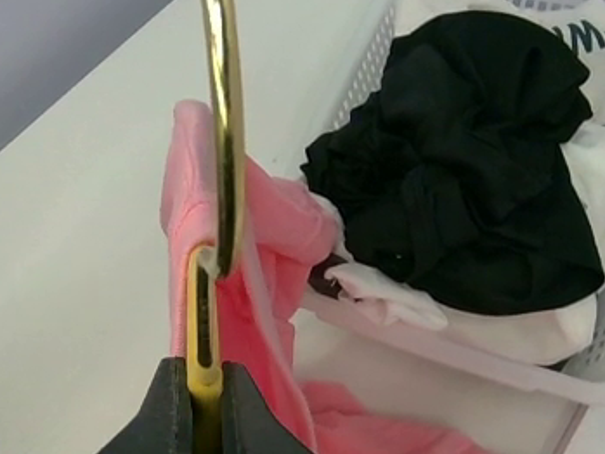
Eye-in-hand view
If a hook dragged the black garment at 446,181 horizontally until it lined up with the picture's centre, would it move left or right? left
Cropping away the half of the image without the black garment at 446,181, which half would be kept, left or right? right
